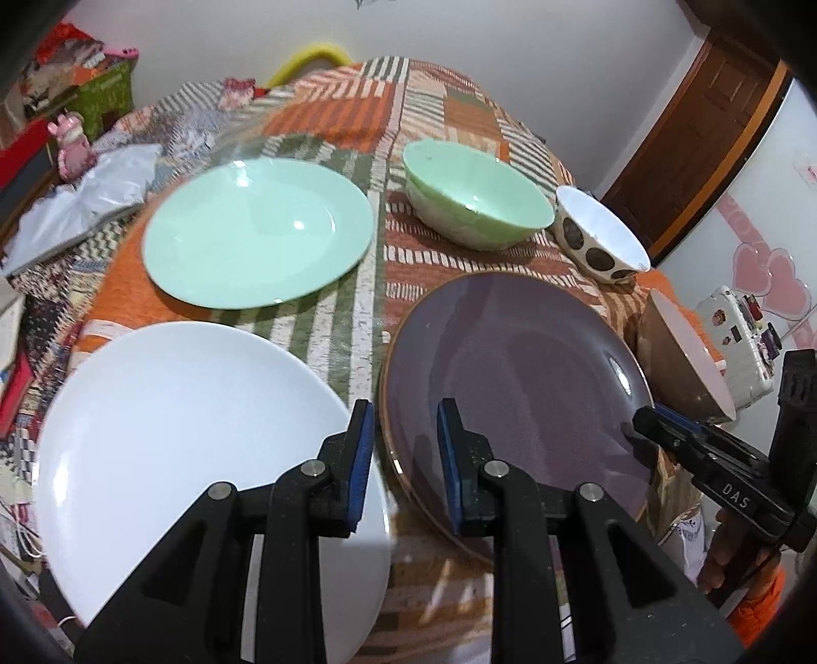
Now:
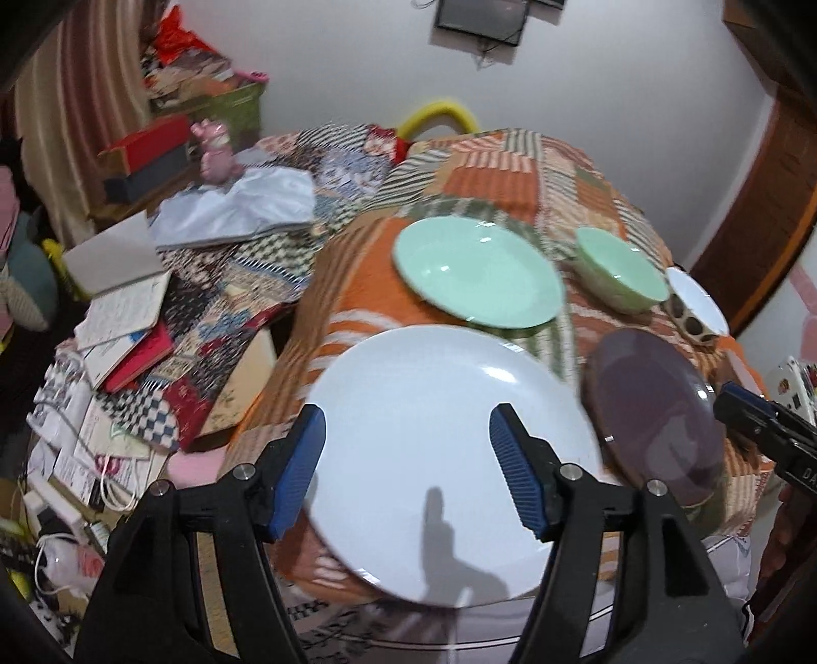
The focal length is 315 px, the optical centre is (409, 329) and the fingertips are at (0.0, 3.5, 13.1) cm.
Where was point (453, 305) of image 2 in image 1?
[197, 290]
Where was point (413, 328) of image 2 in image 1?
[136, 333]
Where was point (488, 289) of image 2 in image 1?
[258, 254]
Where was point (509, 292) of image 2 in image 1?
[286, 250]
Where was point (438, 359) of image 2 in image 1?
[164, 369]
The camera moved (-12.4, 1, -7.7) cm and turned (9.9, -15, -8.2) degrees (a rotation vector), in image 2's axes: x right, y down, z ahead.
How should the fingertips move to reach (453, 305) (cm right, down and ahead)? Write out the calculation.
Same point in image 1: (197, 290)
Lens distortion: too large to triangulate
Estimated depth ≈ 26.7 cm
Right of the camera = (x - centre x) · depth / focal length = (453 - 409) · 26.7 / 315 = 3.7 cm
Down from the camera = (y - centre y) · depth / focal length = (305 - 329) · 26.7 / 315 = -2.0 cm
Offset = (right, down, depth) - fingertips = (3.7, -2.0, 26.7) - (0.0, 3.5, 13.1) = (3.7, -5.5, 13.6) cm
If I closed now, would that point be between the fingertips? no
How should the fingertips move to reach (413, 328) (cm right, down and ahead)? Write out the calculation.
Same point in image 1: (136, 333)
Lens distortion: too large to triangulate
Estimated depth ≈ 22.9 cm
Right of the camera = (x - centre x) · depth / focal length = (413 - 409) · 22.9 / 315 = 0.3 cm
Down from the camera = (y - centre y) · depth / focal length = (328 - 329) · 22.9 / 315 = -0.1 cm
Offset = (right, down, depth) - fingertips = (0.3, -0.1, 22.9) - (0.0, 3.5, 13.1) = (0.3, -3.6, 9.8) cm
If I closed now, would that point be between the fingertips? no
